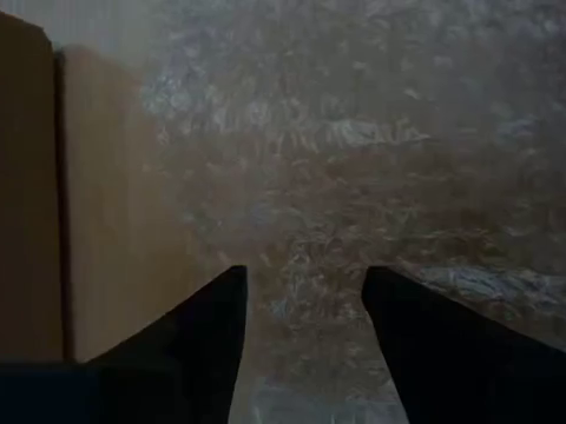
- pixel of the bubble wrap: x=423, y=140
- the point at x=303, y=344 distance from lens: 11.9 cm
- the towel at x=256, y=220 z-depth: not in frame
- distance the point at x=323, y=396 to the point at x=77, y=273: 11.6 cm
